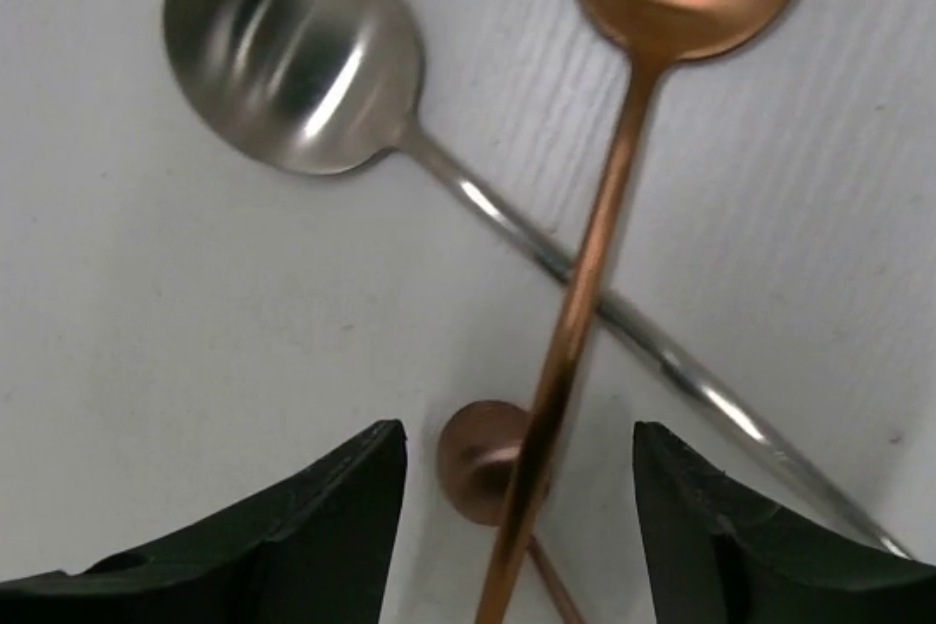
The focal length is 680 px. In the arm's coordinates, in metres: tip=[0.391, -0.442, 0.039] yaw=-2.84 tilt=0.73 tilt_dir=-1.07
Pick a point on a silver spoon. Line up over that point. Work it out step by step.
Silver spoon: pixel (296, 49)
Where the gripper would land: (520, 427)
Gap right in the image ≈ -0.042 m
Gap up in the image ≈ 0.081 m
Image right, in the arm's axes = (cos(yaw), sin(yaw)) = (cos(-2.84), sin(-2.84)) = (-0.955, -0.297)
Image up, in the arm's axes = (-sin(yaw), cos(yaw)) = (0.297, -0.955)
Move = gap right · image right + gap up · image up = -0.042 · (-0.955, -0.297) + 0.081 · (0.297, -0.955) = (0.064, -0.065) m
New position = tip + move = (0.391, -0.442) + (0.064, -0.065) = (0.455, -0.507) m
Length of the move = √(0.064² + (-0.065)²) = 0.091 m
Lined up to begin with (within 0.02 m)? 0.091 ≥ 0.02, so no
